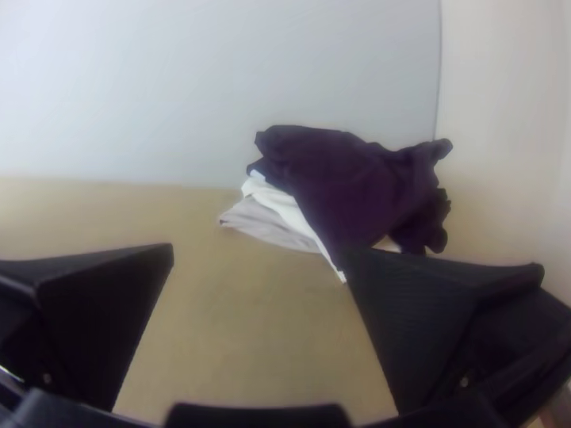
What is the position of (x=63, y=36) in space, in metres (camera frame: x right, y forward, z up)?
(-0.692, 0.495, 0.538)

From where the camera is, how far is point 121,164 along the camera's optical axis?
27.76 inches

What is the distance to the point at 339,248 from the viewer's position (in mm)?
281

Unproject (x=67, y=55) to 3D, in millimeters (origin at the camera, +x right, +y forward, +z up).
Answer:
(-668, 528, 475)

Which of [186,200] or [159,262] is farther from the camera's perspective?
[186,200]

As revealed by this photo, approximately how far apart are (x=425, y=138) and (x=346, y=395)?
0.781m

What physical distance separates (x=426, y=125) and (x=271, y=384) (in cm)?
80.5

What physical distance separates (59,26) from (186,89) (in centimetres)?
54.3

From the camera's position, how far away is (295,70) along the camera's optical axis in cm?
63.6

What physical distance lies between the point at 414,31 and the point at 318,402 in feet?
2.834

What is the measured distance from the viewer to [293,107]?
68.0 centimetres

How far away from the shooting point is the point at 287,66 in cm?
62.9

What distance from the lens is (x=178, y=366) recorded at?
0.625 feet

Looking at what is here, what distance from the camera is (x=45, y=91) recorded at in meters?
0.566

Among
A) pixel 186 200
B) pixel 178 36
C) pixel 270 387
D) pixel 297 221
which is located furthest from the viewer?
pixel 178 36

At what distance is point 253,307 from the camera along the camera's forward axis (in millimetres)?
271

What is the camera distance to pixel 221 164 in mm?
733

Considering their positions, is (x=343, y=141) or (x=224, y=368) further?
(x=343, y=141)

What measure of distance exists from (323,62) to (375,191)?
0.517 m

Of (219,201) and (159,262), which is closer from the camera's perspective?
(159,262)

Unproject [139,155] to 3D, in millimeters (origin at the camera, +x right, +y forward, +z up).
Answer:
(-422, 699, 163)

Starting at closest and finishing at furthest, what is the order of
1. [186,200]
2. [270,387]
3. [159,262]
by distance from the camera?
1. [159,262]
2. [270,387]
3. [186,200]

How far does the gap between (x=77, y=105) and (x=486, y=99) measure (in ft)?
4.012
